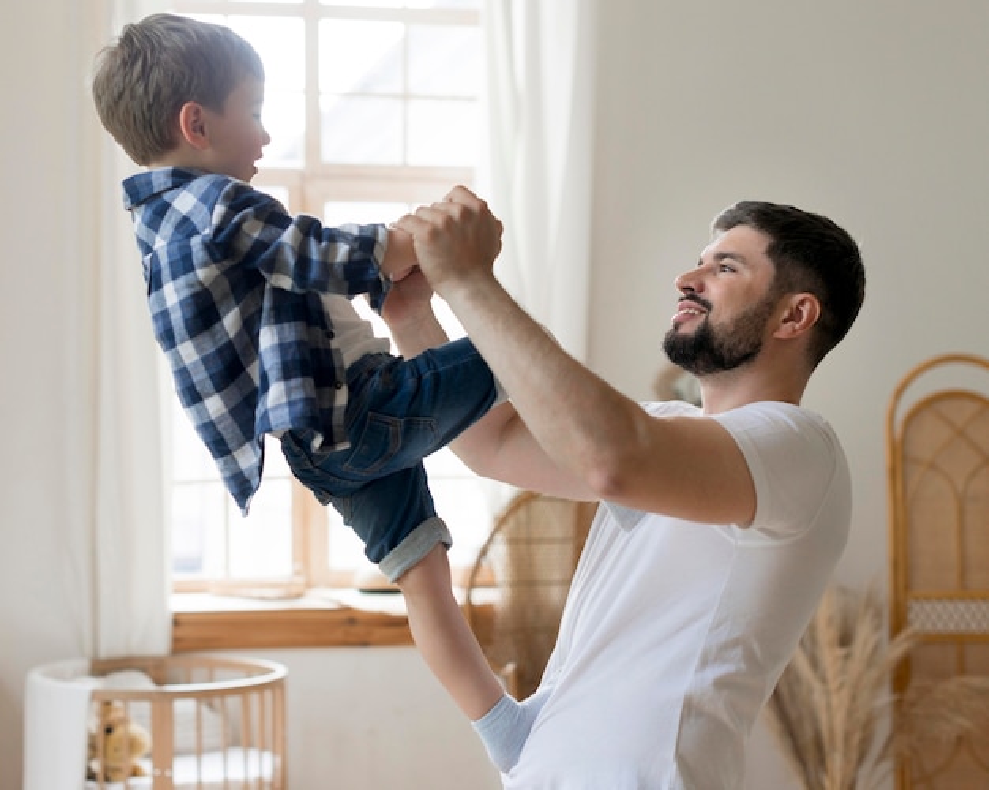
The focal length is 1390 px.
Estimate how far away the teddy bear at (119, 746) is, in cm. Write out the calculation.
Endpoints: (119, 701), (119, 781)
Actual size ≈ 20.7 cm
Size in the image = 781 - 701 = 80 px
Depth = focal length × actual size / size in the image = 1390 × 20.7 / 80 = 359.7 cm
